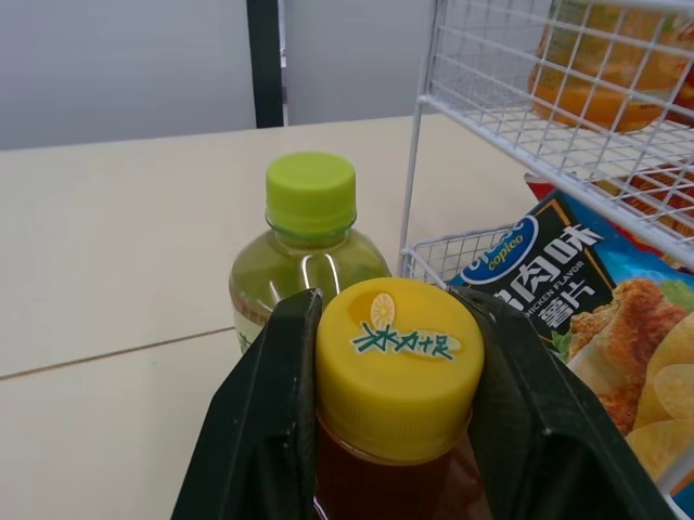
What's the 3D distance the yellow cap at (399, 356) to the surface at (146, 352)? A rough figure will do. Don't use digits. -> two hundred forty-seven millimetres
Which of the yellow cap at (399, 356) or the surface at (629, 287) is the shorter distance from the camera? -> the yellow cap at (399, 356)
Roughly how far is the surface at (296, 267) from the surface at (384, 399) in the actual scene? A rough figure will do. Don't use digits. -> seventy-one millimetres
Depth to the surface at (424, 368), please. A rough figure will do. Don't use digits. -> seventy-three millimetres
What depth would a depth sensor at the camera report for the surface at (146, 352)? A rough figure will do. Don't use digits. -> two hundred seventy-three millimetres
